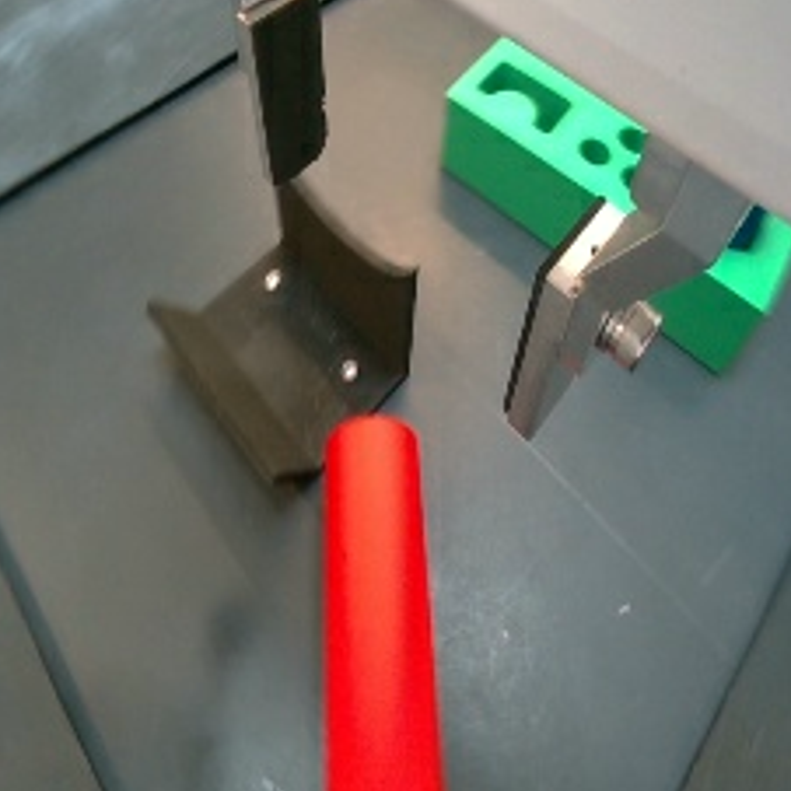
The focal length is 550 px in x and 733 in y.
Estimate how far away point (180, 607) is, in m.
0.282
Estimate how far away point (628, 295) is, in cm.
10.3
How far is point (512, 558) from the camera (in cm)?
29.6
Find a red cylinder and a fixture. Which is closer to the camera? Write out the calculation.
Red cylinder: at (379, 628), depth ≈ 23.3 cm
Fixture: at (295, 334), depth ≈ 35.0 cm
Depths: 23.3 < 35.0
Closer to the camera: red cylinder
